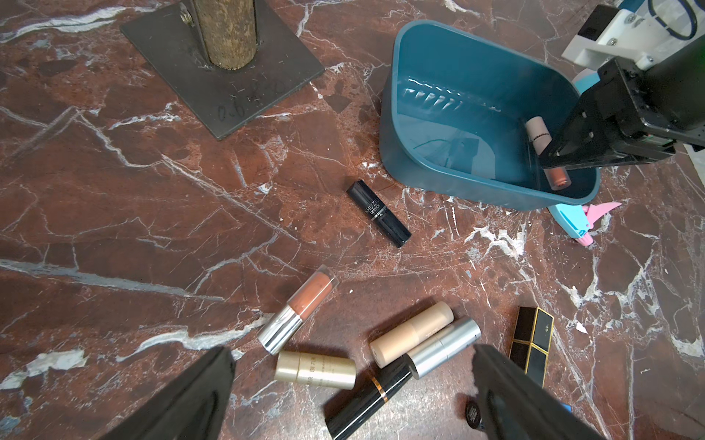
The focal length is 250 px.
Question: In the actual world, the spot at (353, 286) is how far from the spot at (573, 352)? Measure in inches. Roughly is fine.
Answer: 11 inches

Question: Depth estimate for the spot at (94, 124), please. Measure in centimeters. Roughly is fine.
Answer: 21 centimeters

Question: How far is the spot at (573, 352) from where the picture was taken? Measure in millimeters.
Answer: 281 millimeters

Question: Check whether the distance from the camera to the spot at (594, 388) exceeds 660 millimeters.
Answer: no

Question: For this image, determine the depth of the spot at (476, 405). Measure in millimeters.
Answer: 227 millimeters

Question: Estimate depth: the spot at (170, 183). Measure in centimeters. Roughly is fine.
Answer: 22 centimeters

